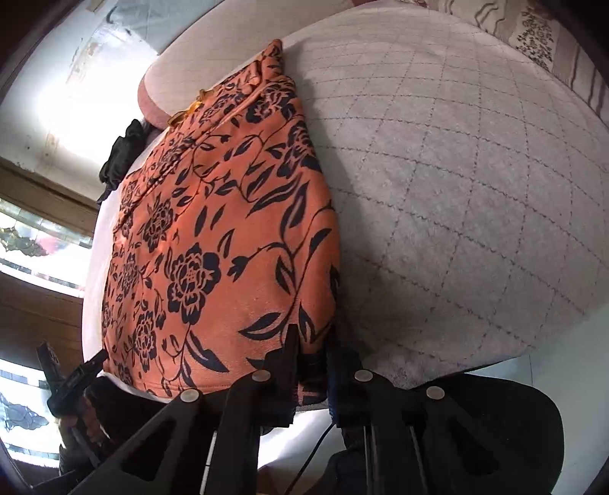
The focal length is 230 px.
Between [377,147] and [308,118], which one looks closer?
[377,147]

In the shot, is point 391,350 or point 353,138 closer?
point 391,350

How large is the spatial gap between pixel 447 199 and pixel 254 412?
153 mm

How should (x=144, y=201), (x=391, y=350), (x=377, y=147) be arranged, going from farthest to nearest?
(x=144, y=201)
(x=377, y=147)
(x=391, y=350)

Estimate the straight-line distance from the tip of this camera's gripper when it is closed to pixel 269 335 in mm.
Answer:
33

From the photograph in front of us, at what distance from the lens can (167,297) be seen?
0.22 m

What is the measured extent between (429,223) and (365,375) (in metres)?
0.10

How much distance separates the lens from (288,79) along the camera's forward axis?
24.4 cm

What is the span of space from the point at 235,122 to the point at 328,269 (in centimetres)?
24.4

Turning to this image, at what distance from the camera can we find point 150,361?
215 millimetres

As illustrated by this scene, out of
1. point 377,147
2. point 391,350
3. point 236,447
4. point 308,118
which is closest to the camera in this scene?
point 236,447

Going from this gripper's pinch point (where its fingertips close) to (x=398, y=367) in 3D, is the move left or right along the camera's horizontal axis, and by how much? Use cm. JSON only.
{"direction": "right", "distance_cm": 5.0}

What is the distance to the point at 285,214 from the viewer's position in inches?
6.62

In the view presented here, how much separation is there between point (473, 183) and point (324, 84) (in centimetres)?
20.9

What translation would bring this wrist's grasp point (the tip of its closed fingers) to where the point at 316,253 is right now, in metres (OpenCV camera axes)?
(0.004, -0.043, 0.005)

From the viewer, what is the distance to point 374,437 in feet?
0.16

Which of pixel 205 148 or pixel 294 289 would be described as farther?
pixel 205 148

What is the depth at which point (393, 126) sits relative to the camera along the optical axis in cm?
15.9

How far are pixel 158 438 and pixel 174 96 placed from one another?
0.83 metres

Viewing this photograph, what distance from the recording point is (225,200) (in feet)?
0.69

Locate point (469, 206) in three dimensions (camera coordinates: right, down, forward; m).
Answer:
(0.102, -0.037, 0.119)

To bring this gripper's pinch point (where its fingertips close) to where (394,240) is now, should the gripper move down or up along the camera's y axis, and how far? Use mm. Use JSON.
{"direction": "up", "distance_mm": 51}

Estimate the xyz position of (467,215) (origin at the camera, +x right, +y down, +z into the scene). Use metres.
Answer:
(0.099, -0.031, 0.118)

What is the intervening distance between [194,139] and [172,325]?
27.8 centimetres

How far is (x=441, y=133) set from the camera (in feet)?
0.45

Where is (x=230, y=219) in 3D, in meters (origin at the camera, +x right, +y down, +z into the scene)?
(-0.070, -0.041, 0.199)

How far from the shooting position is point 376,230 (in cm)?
14.5
